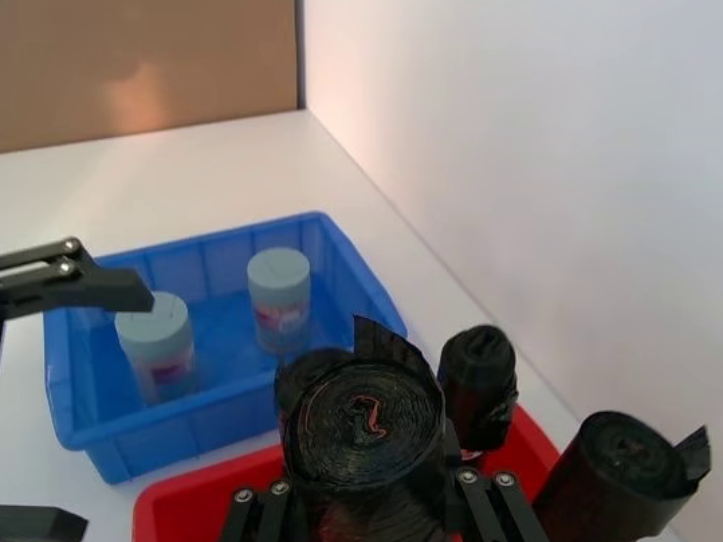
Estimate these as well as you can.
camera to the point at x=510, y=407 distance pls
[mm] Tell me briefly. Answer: From the viewpoint of this photo, the point at x=510, y=407 is 261 millimeters away.
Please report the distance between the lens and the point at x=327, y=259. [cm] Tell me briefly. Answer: Seen from the camera, the point at x=327, y=259 lies at a depth of 48.8 centimeters.
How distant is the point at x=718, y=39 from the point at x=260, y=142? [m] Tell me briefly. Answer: The straight-line distance between the point at x=260, y=142 and the point at x=718, y=39 is 0.562 meters.
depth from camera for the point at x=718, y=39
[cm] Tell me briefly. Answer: The point at x=718, y=39 appears at a camera distance of 25.9 centimeters.
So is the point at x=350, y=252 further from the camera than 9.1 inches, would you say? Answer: Yes
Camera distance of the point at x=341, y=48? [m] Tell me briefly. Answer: The distance between the lens and the point at x=341, y=48 is 0.646 meters.
